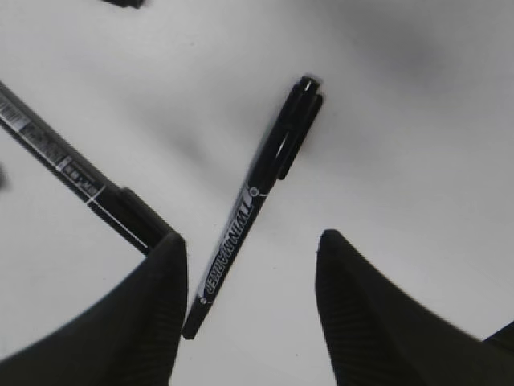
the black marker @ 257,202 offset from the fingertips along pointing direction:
0.045m
